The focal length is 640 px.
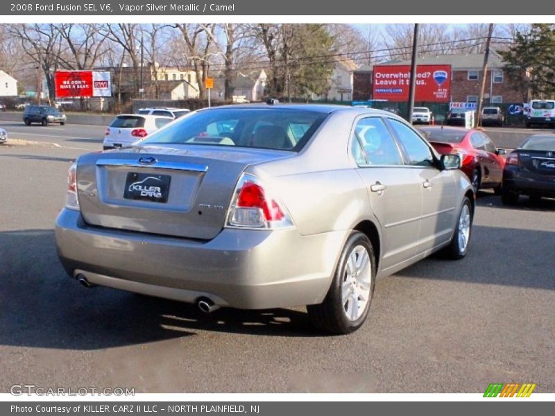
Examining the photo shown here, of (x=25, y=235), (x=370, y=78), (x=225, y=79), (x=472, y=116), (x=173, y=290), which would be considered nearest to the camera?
(x=173, y=290)

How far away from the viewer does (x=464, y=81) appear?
225 feet

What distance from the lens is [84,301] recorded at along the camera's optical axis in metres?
5.36

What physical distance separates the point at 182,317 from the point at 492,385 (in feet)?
7.75

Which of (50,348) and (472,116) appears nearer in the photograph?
(50,348)

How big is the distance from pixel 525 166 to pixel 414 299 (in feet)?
22.9

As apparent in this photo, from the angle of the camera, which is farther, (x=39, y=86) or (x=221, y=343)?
(x=39, y=86)

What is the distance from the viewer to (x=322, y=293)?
430 cm

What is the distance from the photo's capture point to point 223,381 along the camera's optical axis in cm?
389

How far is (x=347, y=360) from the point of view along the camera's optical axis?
13.9 ft

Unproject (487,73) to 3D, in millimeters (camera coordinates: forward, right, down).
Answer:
(66875, 21922, -14023)

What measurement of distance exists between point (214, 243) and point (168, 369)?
870 millimetres

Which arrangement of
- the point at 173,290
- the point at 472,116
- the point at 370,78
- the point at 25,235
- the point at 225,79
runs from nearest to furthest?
the point at 173,290
the point at 25,235
the point at 472,116
the point at 225,79
the point at 370,78

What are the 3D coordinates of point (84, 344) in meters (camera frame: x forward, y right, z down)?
(4.41, -1.33, 0.94)

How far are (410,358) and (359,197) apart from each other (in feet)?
3.89

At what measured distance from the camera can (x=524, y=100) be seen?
64.4 m

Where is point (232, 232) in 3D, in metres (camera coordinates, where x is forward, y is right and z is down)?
(3.93, -0.28, 0.15)

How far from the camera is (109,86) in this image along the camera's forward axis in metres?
68.0

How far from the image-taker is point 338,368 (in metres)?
4.12

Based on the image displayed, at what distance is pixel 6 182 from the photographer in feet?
43.1

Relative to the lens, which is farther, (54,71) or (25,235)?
(54,71)

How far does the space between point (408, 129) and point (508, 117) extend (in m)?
51.4

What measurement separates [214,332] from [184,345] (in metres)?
0.33
